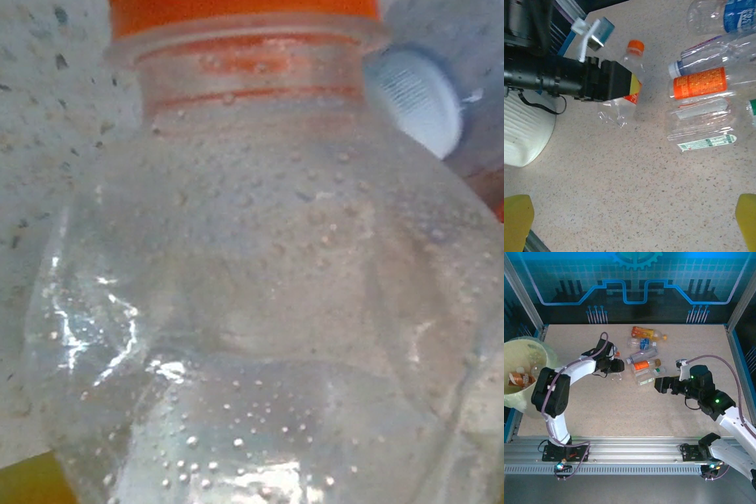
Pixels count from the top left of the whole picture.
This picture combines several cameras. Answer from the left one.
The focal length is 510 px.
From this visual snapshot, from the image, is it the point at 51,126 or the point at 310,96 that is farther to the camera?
the point at 51,126

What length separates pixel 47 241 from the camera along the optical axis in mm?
135

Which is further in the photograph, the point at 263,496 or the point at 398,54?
the point at 398,54

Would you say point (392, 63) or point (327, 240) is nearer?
point (327, 240)

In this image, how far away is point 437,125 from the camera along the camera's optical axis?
12.3cm

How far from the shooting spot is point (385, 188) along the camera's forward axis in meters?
0.059

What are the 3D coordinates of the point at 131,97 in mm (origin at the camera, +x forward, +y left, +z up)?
(141, 32, 41)

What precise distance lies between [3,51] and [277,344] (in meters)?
0.119

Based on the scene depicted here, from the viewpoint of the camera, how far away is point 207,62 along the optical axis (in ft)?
0.208

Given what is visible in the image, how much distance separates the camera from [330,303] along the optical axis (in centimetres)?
5.3

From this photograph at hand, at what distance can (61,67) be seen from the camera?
0.136 meters

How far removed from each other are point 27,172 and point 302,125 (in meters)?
0.096

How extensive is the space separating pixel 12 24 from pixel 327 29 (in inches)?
4.05

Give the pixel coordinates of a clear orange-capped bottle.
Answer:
(279, 347)

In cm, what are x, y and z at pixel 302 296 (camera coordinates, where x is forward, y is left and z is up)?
(5.3, -0.5, -0.5)

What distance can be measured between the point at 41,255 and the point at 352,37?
10.1cm

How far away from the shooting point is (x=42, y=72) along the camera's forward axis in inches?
5.30

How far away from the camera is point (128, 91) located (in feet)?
0.461
